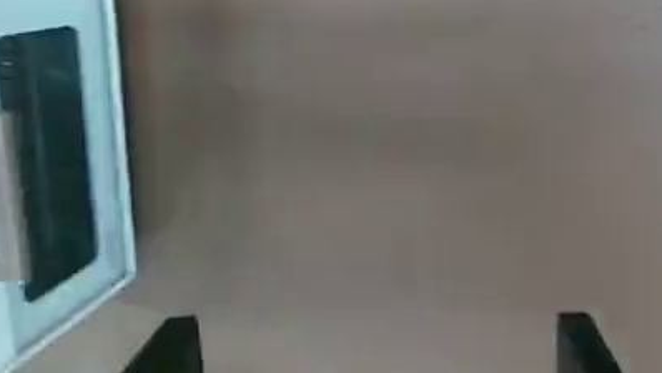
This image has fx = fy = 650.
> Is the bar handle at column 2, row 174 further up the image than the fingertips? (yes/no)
Yes
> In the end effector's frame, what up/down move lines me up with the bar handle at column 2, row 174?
1.5 inches down
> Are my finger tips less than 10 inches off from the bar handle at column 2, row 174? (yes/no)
No
